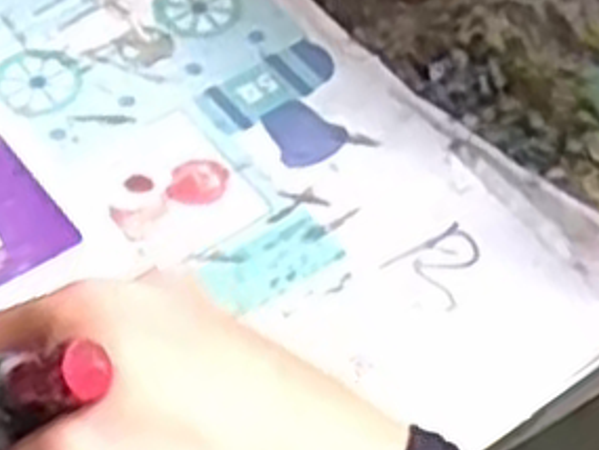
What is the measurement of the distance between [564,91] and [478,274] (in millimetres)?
117

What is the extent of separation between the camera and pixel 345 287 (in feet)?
1.771

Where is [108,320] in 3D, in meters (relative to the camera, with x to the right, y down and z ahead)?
(-0.048, 0.024, 0.351)

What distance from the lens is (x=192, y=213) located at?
1.837ft

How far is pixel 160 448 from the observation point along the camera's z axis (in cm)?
32.7

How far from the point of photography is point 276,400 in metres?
0.349

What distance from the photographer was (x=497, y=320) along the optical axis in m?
0.534

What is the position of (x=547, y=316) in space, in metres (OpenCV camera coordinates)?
(0.096, 0.035, 0.533)

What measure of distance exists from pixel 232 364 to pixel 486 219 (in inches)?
9.08

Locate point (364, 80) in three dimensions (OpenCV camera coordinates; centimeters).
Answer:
(2.9, -6.3, 60.2)

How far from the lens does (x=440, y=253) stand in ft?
1.804

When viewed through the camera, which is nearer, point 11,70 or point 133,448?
point 133,448

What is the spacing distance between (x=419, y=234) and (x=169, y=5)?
0.169m

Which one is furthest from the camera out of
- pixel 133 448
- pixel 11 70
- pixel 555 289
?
pixel 11 70

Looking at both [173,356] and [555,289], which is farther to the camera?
[555,289]

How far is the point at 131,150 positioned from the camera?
578mm

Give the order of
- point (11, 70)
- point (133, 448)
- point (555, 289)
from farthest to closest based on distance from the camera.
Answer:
1. point (11, 70)
2. point (555, 289)
3. point (133, 448)

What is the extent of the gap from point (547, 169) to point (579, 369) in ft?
0.326

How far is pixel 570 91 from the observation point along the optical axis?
617 mm

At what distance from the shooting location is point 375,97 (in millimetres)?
596

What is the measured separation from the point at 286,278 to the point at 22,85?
0.497 feet

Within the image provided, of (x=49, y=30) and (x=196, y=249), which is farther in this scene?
(x=49, y=30)

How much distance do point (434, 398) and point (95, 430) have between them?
0.219 metres
